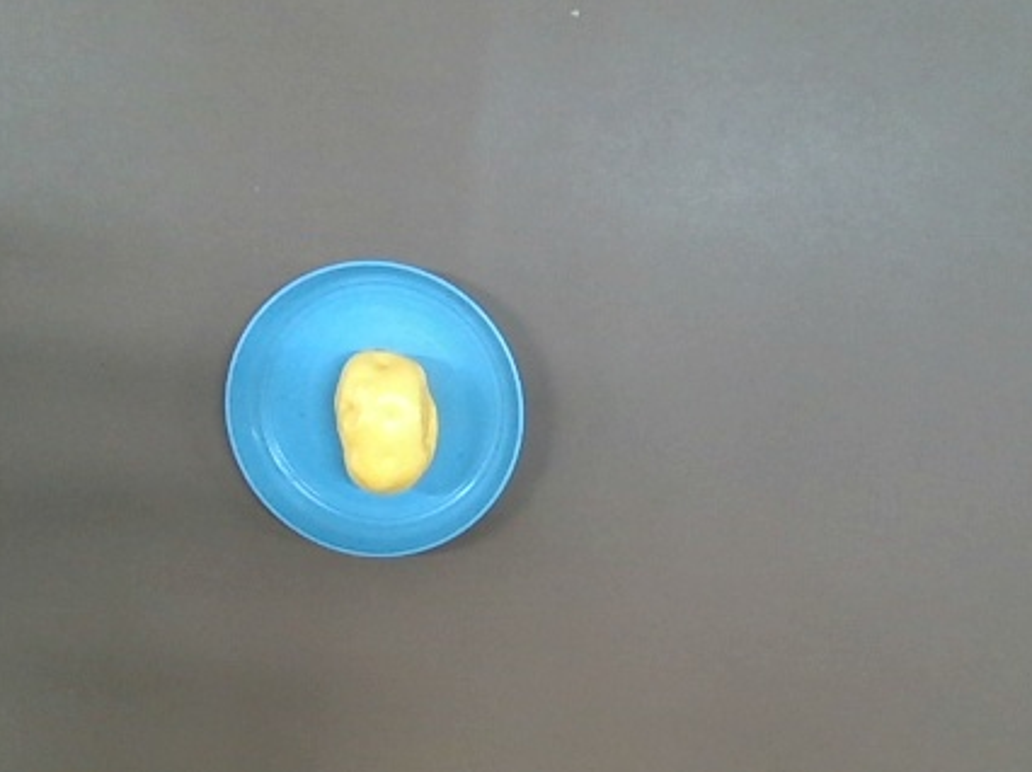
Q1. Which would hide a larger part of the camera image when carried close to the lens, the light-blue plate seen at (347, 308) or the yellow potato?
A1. the light-blue plate

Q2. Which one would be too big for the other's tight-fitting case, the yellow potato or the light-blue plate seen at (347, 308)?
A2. the light-blue plate

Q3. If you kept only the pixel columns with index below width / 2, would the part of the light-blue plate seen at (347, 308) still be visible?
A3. yes

